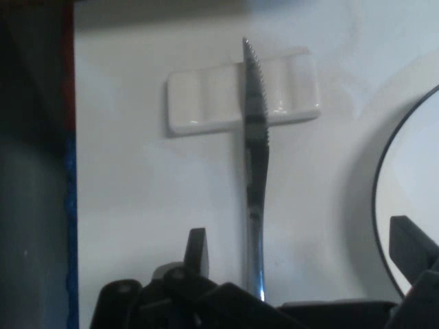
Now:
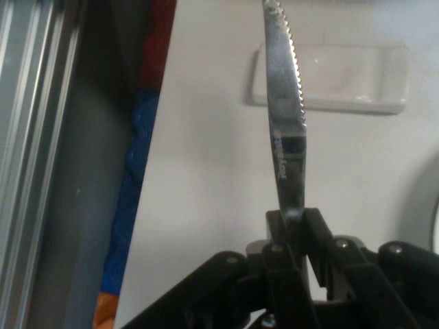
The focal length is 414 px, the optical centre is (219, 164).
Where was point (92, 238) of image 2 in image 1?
[48, 298]
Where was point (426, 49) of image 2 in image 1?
[329, 50]
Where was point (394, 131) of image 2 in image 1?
[317, 136]
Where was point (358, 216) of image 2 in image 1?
[301, 227]
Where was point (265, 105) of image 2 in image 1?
[187, 133]
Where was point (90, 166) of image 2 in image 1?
[30, 224]
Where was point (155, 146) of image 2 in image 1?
[81, 199]
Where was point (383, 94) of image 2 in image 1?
[297, 103]
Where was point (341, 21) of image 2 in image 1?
[243, 37]
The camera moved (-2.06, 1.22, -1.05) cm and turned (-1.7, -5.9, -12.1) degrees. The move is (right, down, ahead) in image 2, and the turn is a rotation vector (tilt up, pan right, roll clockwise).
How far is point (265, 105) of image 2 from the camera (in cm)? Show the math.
In image 1: (187, 133)
Lens distortion: small
Corrected for the turn = (187, 133) rotated by (1.7, 5.9, 12.1) degrees = (238, 119)
Shift in x = 238 − 265 = -27 px
Pixels from centre = 238 − 219 = 19 px
Depth = (focal length × move right − pixels from centre × move ahead) ÷ shift = (414 × (-2.06) − 19 × (-1.05)) ÷ (-27) = (-852.84 − (-19.95)) ÷ (-27) = -832.89 ÷ (-27) = 30.8 cm
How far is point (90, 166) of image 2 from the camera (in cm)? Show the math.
In image 1: (30, 224)
Lens distortion: small
Corrected for the turn = (30, 224) rotated by (1.7, 5.9, 12.1) degrees = (73, 175)
Shift in x = 73 − 90 = -17 px
Pixels from centre = 73 − 219 = -146 px
Depth = (focal length × move right − pixels from centre × move ahead) ÷ shift = (414 × (-2.06) − (-146) × (-1.05)) ÷ (-17) = (-852.84 − 153.3) ÷ (-17) = -1006.14 ÷ (-17) = 59.2 cm
